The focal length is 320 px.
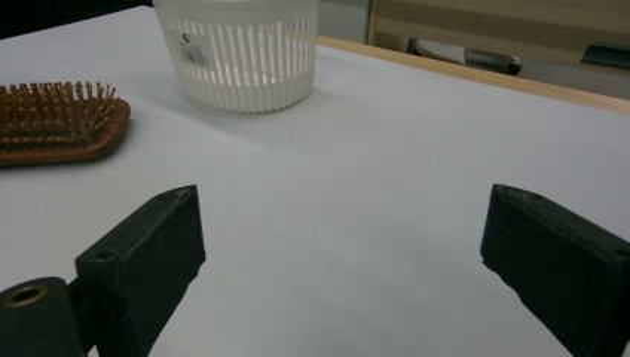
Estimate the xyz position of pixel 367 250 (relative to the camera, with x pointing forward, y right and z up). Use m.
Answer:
(0.193, 0.032, -0.043)

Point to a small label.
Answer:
[195,49]

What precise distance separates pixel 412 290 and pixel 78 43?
546mm

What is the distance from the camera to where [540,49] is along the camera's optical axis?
3.818 ft

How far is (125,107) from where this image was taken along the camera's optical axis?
28.5 centimetres

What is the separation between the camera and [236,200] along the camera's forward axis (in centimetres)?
22.4

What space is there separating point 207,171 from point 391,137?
156 millimetres

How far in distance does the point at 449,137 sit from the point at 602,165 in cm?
11.5

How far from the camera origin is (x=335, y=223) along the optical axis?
0.208 metres

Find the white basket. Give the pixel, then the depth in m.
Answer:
(238, 57), 0.269 m

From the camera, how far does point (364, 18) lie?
1.400 meters

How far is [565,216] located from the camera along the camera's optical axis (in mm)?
74

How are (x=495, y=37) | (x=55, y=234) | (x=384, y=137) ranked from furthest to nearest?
(x=495, y=37), (x=384, y=137), (x=55, y=234)

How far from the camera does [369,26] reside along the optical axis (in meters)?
1.412

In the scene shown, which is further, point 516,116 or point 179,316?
point 516,116

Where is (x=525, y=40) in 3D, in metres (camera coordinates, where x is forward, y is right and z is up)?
(1.171, 0.772, 0.502)

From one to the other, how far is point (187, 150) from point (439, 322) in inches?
8.65

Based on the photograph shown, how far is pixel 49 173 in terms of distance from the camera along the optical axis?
245 mm

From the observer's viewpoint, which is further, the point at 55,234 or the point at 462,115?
the point at 462,115
